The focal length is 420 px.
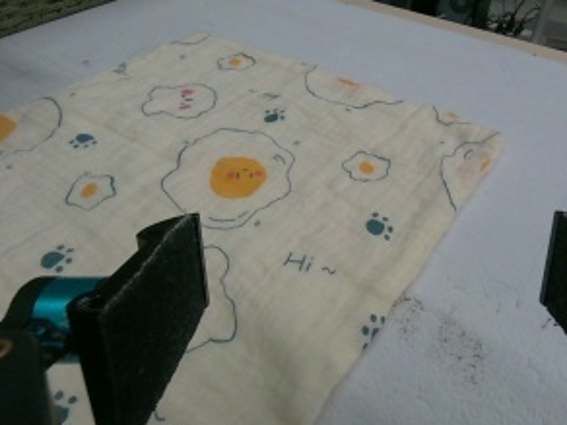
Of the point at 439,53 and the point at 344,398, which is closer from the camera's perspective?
the point at 344,398

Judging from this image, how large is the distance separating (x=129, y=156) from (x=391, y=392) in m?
0.206

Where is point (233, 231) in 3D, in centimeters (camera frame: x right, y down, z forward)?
(-2.4, 1.0, 21.9)

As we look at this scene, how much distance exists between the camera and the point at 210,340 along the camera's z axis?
17.6 cm

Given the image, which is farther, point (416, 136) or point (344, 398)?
point (416, 136)

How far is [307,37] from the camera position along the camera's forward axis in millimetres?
385

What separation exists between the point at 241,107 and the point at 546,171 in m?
0.204

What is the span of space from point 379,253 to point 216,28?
30.7 cm

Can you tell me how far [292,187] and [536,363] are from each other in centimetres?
14.8

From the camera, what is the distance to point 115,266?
209 millimetres

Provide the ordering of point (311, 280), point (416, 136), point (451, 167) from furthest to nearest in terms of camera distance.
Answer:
point (416, 136)
point (451, 167)
point (311, 280)

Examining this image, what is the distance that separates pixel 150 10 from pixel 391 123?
0.307 metres

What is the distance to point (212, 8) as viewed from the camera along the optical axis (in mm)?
449

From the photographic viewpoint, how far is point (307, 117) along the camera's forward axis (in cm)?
29.1

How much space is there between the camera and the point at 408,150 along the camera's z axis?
258mm

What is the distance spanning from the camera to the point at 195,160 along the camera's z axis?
0.264m

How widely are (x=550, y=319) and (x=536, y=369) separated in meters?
0.026

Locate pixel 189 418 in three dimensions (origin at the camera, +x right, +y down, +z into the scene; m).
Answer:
(-0.034, 0.075, 0.155)

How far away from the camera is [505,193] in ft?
0.739

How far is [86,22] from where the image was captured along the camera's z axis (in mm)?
433

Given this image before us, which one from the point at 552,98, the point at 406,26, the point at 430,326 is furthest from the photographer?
the point at 406,26

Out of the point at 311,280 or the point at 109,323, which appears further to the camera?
the point at 311,280

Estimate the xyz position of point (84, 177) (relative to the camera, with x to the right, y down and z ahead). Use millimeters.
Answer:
(-115, -20, 258)
